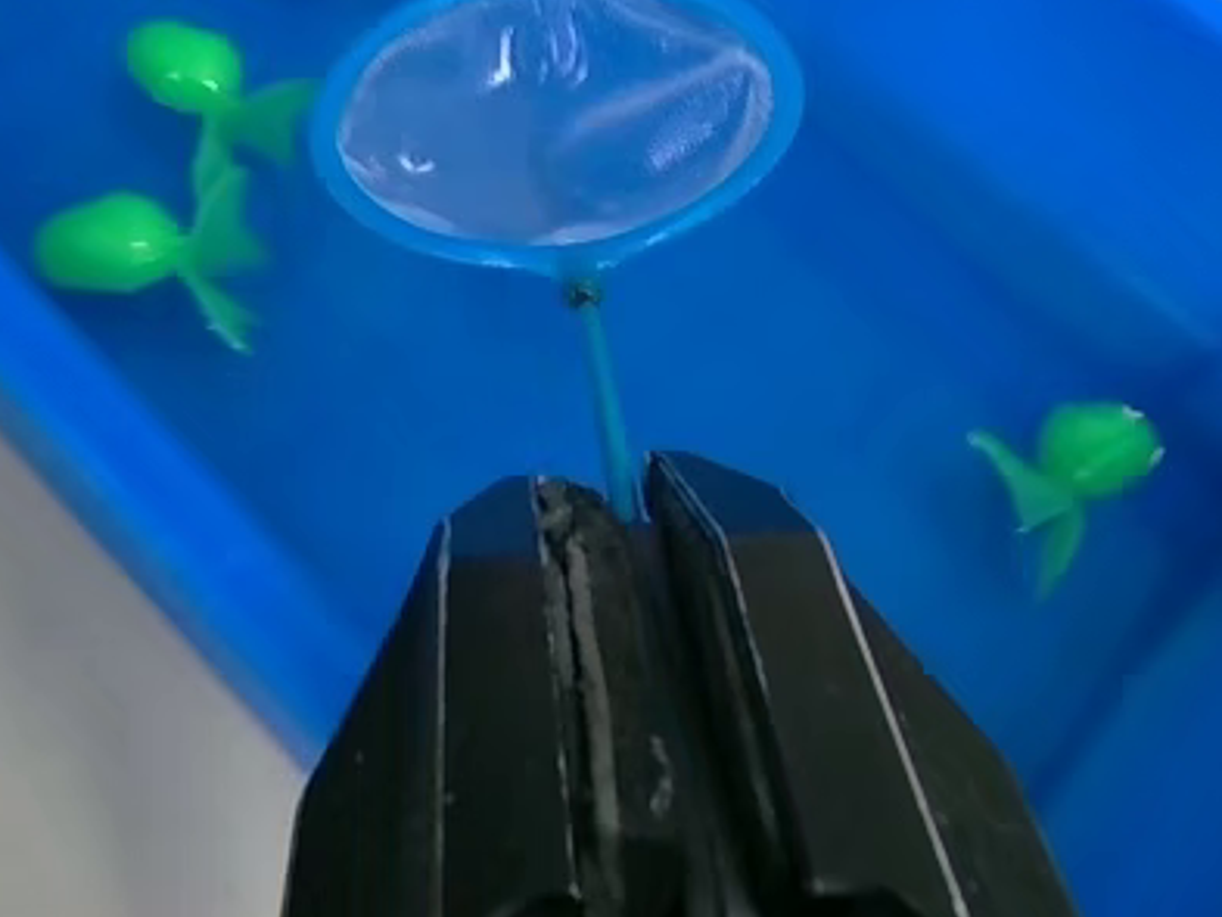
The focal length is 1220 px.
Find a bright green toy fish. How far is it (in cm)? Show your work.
Position in the image: (1096, 449)
Edges: (1015, 509), (1157, 444)
Size in pixels = √((1157 − 1015)² + (509 − 444)²) = 156 px
True size ≈ 2.9 cm
Depth = focal length × true size / size in pixels = 1220 × 2.9 / 156 = 22.7 cm
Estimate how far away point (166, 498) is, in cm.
14.1
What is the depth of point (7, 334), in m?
0.144
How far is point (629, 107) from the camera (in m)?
0.190
